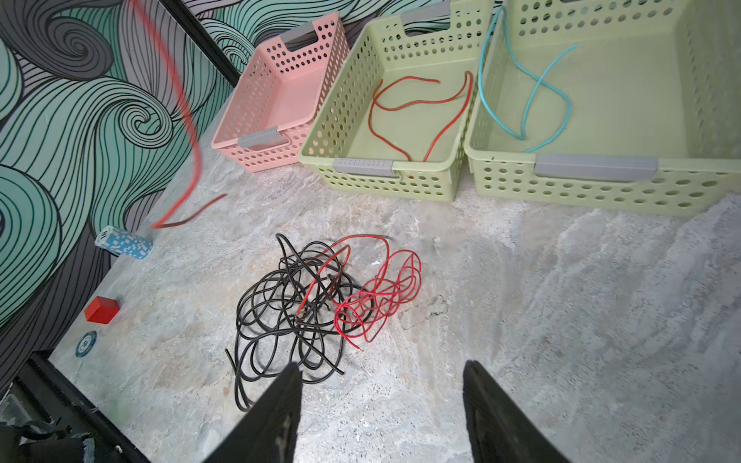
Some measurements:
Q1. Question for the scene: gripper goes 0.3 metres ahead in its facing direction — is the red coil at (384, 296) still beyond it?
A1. No

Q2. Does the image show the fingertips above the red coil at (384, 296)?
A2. No

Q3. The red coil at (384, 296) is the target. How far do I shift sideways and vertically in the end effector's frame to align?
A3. 0.008 metres right, 0.119 metres down

